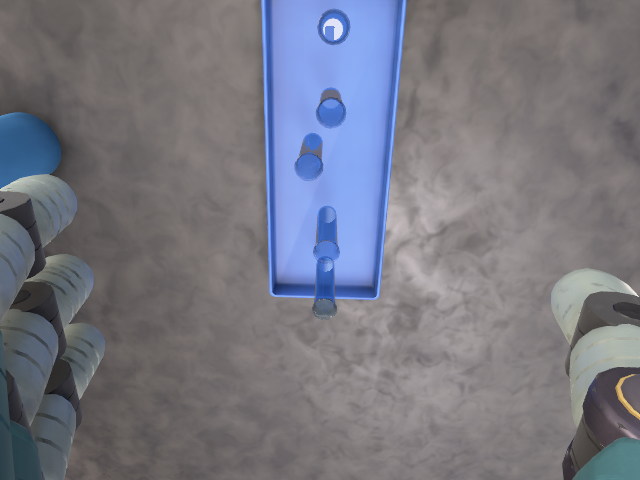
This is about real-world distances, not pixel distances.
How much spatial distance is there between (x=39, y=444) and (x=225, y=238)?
16.63 inches

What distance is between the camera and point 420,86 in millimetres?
485

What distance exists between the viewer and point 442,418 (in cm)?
68.5

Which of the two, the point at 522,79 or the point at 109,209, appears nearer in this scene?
the point at 522,79

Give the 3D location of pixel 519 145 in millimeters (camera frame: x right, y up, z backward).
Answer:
(229, 109, -510)

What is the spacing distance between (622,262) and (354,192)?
359mm

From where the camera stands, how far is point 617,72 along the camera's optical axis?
475 mm

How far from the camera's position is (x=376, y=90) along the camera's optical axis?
1.588ft

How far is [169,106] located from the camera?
49.9 cm

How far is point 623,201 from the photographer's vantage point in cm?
53.5

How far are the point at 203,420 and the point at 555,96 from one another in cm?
65.8

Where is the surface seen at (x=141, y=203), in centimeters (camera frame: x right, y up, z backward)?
(-22.1, 4.5, -54.8)

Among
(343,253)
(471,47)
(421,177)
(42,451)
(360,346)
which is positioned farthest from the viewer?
(360,346)

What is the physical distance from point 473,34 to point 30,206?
0.45m

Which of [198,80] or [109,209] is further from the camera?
[109,209]

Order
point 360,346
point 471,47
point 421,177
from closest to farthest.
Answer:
point 471,47
point 421,177
point 360,346

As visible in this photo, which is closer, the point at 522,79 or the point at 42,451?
the point at 42,451

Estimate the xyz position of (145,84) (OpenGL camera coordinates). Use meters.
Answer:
(-0.193, 0.172, -0.490)

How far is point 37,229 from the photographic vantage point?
15.7 cm

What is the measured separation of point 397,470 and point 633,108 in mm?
621

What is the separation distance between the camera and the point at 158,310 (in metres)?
0.61

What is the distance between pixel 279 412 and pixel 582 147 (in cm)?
55.1

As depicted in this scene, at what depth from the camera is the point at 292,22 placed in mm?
458
